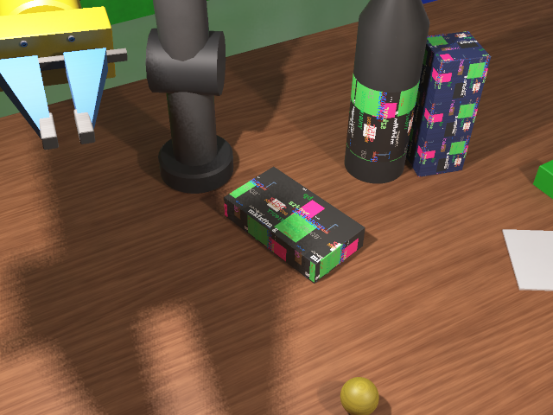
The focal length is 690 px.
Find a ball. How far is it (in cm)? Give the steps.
Location: (359, 396)
Edges: (340, 395), (378, 395)
Apparent size = 378 - 340 = 38 px
True size ≈ 3.8 cm
Depth = focal length × true size / apparent size = 690 × 3.8 / 38 = 69.0 cm
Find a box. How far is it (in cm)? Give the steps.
Location: (294, 223)
Edges: (246, 184), (345, 259)
Apparent size = √((345 - 246)² + (259 - 184)²) = 124 px
True size ≈ 17.0 cm
Depth = focal length × true size / apparent size = 690 × 17.0 / 124 = 94.6 cm
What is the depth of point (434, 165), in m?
0.985
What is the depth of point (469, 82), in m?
0.896
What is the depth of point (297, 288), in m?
0.840
